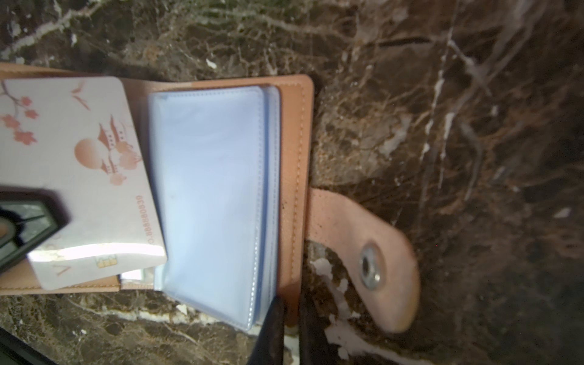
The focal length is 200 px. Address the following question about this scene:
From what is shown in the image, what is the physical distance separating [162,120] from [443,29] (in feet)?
0.376

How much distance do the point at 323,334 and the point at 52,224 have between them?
120mm

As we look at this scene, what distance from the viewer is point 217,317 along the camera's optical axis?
99mm

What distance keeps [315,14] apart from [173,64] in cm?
7.1

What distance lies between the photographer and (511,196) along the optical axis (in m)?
0.070

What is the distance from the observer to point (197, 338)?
0.386ft

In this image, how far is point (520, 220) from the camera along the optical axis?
7.0 cm

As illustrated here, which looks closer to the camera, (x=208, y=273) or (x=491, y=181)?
(x=491, y=181)

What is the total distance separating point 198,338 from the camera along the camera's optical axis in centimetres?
11.7

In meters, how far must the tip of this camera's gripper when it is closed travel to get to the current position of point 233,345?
0.044

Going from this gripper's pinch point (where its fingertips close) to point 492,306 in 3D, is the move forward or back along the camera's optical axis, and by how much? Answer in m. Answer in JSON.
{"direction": "back", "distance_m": 0.019}

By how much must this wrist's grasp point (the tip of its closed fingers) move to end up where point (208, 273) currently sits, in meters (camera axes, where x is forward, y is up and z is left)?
(0.002, 0.013, 0.037)

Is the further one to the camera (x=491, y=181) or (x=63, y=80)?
(x=63, y=80)

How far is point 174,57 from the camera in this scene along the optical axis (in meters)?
0.101

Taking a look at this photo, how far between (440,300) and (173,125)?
0.130m

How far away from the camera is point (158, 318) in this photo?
0.125m

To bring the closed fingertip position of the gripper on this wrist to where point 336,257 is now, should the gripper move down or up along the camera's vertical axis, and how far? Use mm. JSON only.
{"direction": "up", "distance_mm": 23}

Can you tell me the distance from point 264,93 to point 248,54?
2.4 centimetres

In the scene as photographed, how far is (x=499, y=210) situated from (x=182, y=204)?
0.414 feet

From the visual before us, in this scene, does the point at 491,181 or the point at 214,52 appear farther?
the point at 214,52

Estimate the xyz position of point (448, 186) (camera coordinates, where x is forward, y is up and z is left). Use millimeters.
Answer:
(75, 1, -58)

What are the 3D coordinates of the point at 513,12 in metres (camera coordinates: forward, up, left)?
(0.065, 0.053, -0.070)

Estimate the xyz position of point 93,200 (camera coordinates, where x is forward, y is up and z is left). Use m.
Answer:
(0.093, -0.005, 0.090)

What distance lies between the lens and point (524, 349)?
7.4 centimetres

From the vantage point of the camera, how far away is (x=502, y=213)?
7.1 cm
